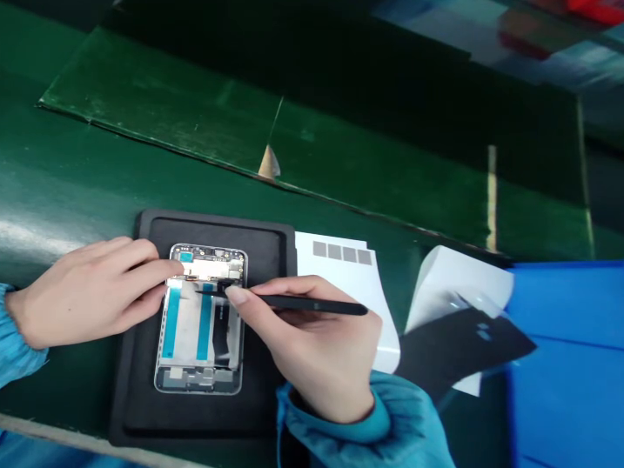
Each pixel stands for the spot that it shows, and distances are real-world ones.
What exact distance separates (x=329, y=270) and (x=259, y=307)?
141mm

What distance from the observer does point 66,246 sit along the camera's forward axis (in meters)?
0.183

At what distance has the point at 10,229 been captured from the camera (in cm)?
15.0

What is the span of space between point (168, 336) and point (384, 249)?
28.4 cm

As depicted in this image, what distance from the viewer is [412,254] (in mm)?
450

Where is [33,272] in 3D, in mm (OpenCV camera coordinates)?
(-210, 47, 162)

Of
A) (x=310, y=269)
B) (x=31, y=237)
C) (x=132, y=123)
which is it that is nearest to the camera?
(x=31, y=237)

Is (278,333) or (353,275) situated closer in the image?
(278,333)

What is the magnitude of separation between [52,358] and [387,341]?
0.310m

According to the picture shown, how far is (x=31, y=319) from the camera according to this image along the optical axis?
0.124 meters

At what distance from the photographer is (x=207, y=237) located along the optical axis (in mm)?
266

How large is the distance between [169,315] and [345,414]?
135mm

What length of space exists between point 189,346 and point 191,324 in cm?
2.5

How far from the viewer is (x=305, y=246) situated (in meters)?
0.350

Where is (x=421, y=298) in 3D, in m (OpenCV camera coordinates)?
(0.101, 0.092, 0.428)

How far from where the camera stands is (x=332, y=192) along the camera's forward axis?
37.7cm

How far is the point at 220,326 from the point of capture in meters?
0.255

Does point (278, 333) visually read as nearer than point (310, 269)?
Yes

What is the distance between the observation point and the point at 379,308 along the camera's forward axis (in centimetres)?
36.6

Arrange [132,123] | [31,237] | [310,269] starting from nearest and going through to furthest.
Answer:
1. [31,237]
2. [132,123]
3. [310,269]

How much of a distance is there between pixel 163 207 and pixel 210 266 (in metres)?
0.088

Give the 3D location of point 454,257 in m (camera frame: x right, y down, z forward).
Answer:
(0.135, 0.033, 0.459)
